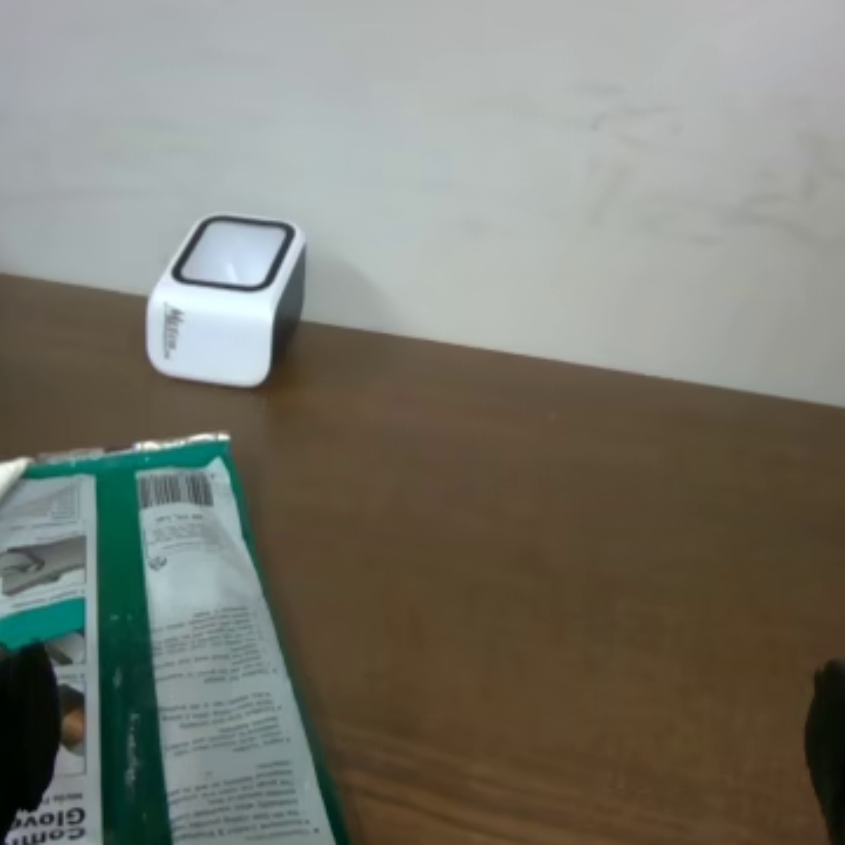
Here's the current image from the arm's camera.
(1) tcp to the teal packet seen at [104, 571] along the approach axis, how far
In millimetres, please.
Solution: 208 millimetres.
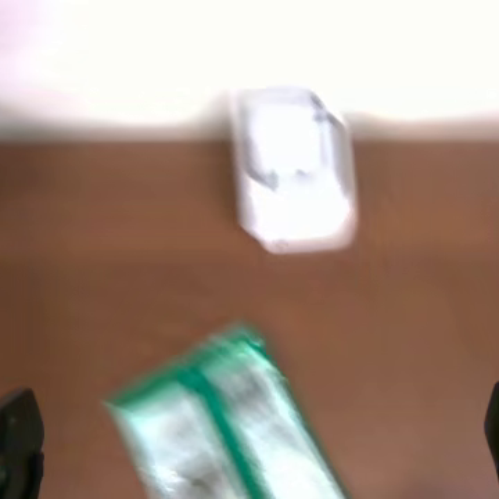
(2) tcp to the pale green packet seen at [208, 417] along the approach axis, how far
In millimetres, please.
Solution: 227 millimetres.
